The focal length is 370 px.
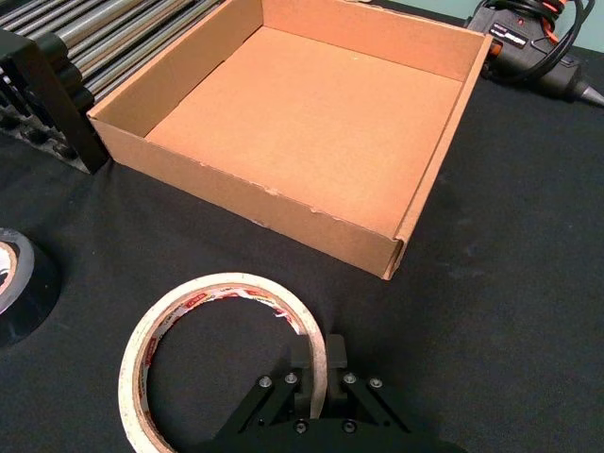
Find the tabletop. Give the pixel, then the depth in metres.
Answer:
[501, 283], 0.198 metres

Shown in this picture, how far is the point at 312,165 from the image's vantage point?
9.69 inches

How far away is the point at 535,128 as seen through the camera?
265 millimetres

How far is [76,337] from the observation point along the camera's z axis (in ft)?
0.602

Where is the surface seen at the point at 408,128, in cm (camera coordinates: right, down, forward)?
(7.4, -7.4, 26.5)

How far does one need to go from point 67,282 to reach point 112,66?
0.448ft

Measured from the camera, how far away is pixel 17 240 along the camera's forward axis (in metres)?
0.184

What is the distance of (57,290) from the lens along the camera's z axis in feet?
0.639

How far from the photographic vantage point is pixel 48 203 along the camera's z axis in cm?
23.1

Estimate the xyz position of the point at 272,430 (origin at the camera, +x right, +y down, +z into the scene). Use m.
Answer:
(-0.010, 0.062, 0.115)

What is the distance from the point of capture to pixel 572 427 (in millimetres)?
160

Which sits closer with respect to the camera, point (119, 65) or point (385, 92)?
point (119, 65)

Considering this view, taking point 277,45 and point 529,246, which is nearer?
point 529,246

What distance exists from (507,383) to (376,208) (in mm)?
113

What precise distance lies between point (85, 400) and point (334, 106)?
238 mm

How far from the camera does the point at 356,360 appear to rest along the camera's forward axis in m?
0.176

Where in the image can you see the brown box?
(282, 209)

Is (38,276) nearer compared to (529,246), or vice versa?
(38,276)

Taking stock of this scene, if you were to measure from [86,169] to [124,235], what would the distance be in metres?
0.063
